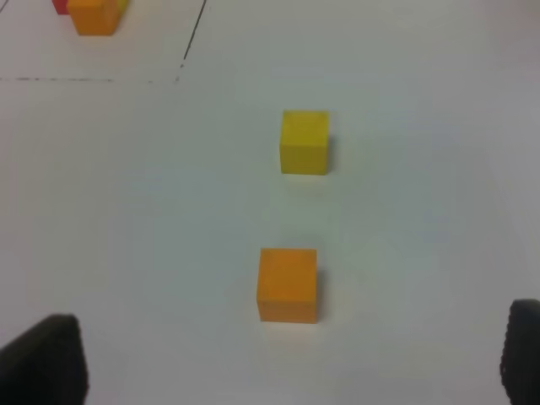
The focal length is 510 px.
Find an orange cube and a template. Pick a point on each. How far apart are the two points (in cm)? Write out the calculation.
Orange cube: pixel (288, 284), depth ≈ 35.0 cm
Template: pixel (93, 16), depth ≈ 56.8 cm
Gap across the image ≈ 33.5 cm
Depth gap = 56.8 - 35.0 = 21.8 cm
Total distance = √(gap across the image² + depth gap²) = √(33.5² + 21.8²) = 40.0 cm
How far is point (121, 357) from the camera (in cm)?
36.2
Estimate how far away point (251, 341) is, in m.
0.362
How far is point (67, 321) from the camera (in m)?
0.112
